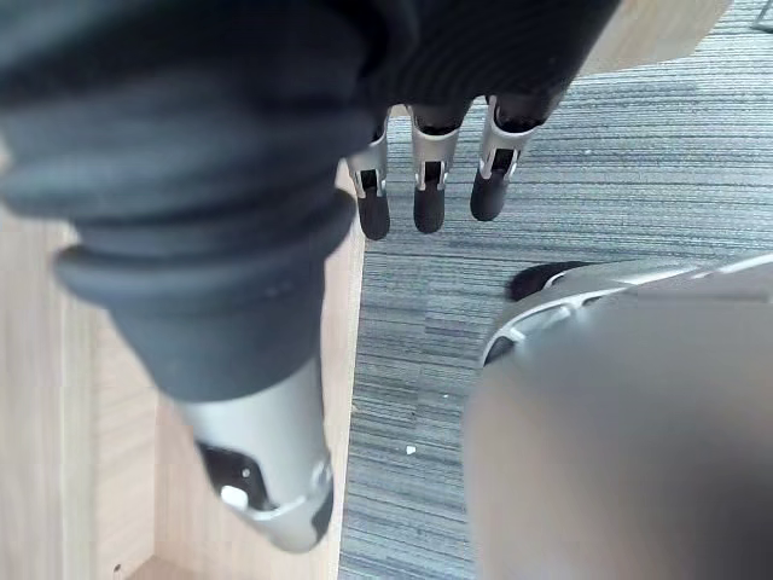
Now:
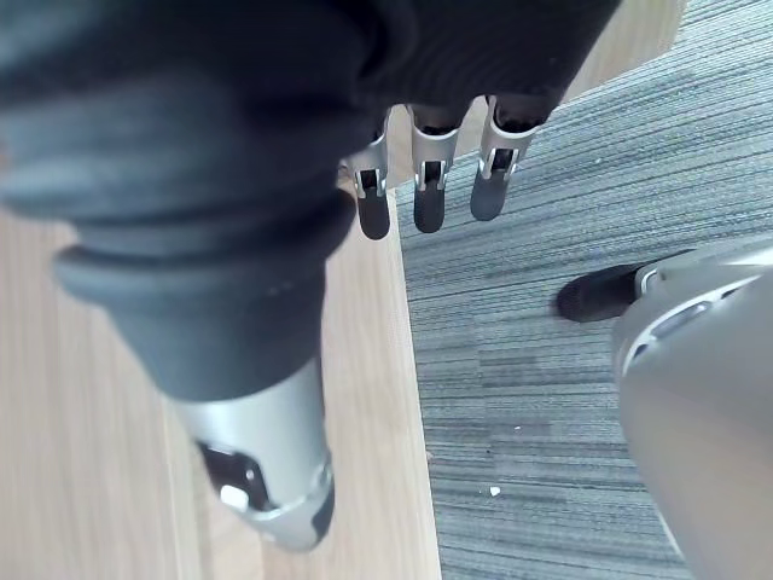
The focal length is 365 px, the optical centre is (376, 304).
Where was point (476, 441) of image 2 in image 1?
[403, 402]
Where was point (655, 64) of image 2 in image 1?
[667, 66]
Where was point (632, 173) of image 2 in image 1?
[615, 173]
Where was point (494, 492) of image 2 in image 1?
[410, 451]
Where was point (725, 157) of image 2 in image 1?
[699, 180]
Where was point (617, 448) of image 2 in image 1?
hidden
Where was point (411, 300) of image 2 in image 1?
[368, 252]
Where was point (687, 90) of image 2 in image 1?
[688, 103]
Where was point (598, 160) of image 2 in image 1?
[588, 151]
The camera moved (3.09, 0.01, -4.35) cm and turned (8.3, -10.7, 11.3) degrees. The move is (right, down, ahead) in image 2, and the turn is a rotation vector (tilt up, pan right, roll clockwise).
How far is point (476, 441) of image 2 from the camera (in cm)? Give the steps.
In image 1: (403, 402)
Lens distortion: small
With the camera's turn undone = (403, 402) rotated by (-8.3, 10.7, -11.3) degrees = (503, 451)
Parallax in x = 503 − 476 = 27 px
Pixels from centre = 503 − 376 = 127 px
Depth = (focal length × move right − pixels from centre × move ahead) / parallax = (365 × 3.09 − 127 × (-4.35)) / 27 = (1127.85 − (-552.45)) / 27 = 1680.3 / 27 = 62.2 cm
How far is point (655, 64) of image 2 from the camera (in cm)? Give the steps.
In image 1: (667, 66)
Lens distortion: small
With the camera's turn undone = (667, 66) rotated by (-8.3, 10.7, -11.3) degrees = (705, 43)
Parallax in x = 705 − 655 = 50 px
Pixels from centre = 705 − 376 = 329 px
Depth = (focal length × move right − pixels from centre × move ahead) / parallax = (365 × 3.09 − 329 × (-4.35)) / 50 = (1127.85 − (-1431.15)) / 50 = 2559 / 50 = 51.2 cm
